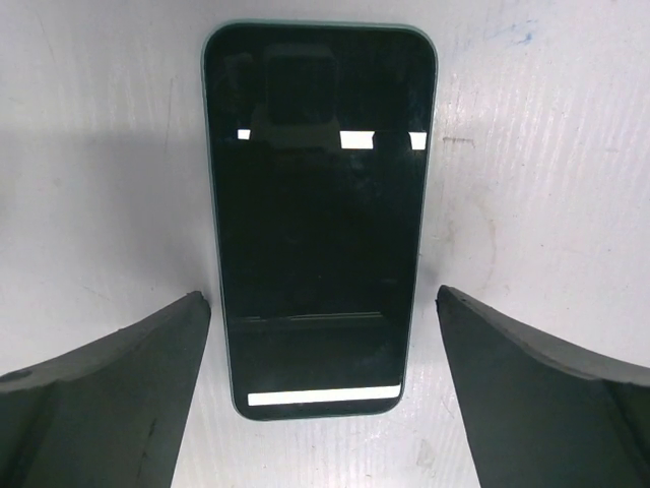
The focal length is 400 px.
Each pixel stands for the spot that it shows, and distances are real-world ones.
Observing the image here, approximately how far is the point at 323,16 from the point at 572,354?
112mm

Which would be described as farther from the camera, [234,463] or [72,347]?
[234,463]

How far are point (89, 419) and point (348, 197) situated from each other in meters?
0.10

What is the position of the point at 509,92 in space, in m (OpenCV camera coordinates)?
(0.061, -0.053, 0.132)

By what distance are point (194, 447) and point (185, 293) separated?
81 millimetres

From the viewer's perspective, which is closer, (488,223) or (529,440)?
(529,440)

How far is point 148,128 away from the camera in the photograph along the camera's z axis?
12.8 centimetres

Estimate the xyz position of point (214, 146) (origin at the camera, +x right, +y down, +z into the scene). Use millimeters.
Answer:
(-36, -33, 127)

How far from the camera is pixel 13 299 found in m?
0.15

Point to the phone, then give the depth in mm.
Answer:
(319, 214), 137 mm

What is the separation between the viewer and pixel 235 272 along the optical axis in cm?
14.4

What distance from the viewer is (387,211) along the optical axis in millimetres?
139

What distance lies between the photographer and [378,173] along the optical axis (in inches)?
5.27

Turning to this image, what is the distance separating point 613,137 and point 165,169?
158 mm

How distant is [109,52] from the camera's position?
0.12 metres

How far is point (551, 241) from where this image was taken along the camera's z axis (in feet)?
0.51

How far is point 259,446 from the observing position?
18.5 centimetres

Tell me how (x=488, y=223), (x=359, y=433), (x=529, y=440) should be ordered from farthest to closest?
(x=359, y=433)
(x=488, y=223)
(x=529, y=440)
